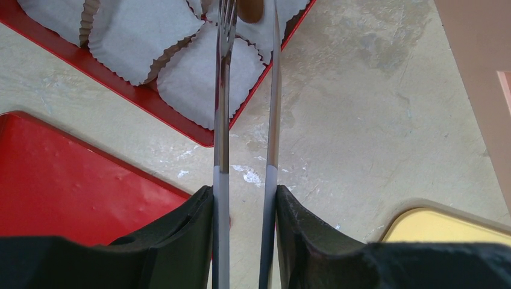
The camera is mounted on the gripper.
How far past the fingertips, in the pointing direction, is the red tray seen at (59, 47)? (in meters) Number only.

0.099

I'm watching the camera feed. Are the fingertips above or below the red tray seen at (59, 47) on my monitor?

below

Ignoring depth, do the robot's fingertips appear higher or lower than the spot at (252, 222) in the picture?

higher

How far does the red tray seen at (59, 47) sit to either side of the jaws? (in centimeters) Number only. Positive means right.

-13.9

